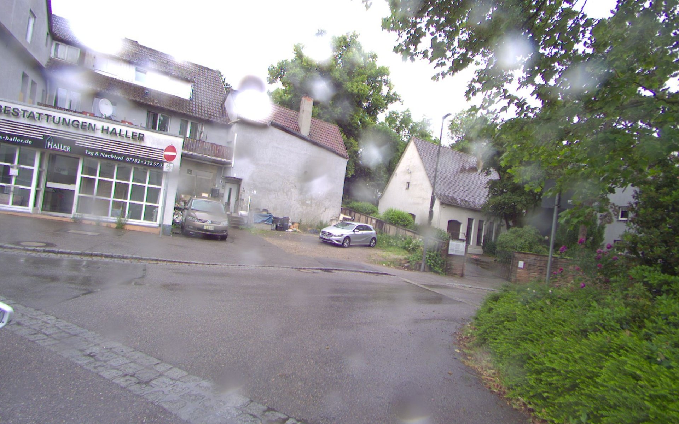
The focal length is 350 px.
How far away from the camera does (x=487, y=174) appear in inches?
1206

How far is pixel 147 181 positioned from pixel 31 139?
11.9ft

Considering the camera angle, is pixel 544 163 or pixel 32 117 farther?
pixel 32 117

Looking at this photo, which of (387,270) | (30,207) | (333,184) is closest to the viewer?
(30,207)

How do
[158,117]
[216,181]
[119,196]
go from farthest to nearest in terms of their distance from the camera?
[216,181], [158,117], [119,196]

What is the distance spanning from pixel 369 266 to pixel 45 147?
12.8 m

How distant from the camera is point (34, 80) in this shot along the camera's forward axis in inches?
704

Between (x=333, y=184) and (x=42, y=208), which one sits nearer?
(x=42, y=208)

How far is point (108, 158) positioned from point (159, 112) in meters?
12.0

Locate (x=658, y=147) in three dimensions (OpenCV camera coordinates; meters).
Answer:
(3.57, -0.81, 3.93)

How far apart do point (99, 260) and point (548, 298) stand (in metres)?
8.72

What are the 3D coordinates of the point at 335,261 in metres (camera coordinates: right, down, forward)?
(-0.25, 1.71, 15.32)

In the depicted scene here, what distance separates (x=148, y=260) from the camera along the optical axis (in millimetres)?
8416

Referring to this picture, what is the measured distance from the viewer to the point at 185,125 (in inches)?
948

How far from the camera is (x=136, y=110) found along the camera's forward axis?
2209 centimetres

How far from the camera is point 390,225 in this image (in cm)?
2465

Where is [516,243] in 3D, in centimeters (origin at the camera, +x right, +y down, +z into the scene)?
(1088, 130, 2168)

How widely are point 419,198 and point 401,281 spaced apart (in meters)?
20.5

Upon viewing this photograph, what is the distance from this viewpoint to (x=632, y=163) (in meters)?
5.17

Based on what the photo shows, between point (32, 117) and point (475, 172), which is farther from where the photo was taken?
point (475, 172)

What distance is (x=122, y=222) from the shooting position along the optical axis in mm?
12838

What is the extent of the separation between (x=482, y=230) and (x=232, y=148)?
77.2 feet

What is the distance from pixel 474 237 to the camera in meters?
32.5
